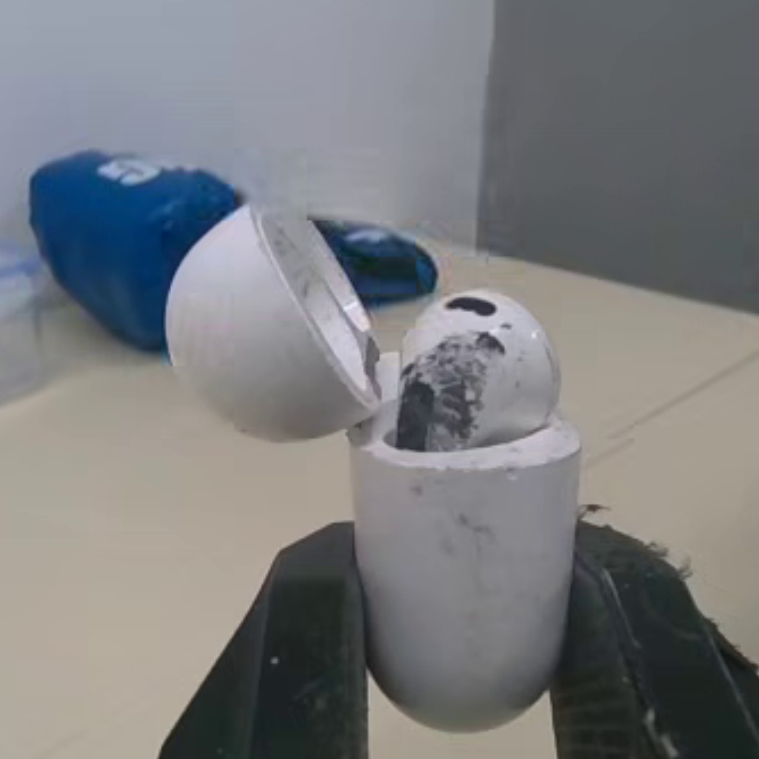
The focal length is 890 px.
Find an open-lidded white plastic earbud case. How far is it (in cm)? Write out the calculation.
Position in the image: (462, 532)
Endpoints: (251, 208), (550, 671)
Span in pixels = √((550 - 251)² + (671 - 208)²) = 551 px
Physical span ≈ 4.8 cm
Distance from the camera = focal length × physical span / span in pixels = 890 × 4.8 / 551 = 7.8 cm
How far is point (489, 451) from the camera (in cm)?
7.3
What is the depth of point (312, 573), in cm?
7.9
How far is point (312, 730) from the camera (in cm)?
6.3
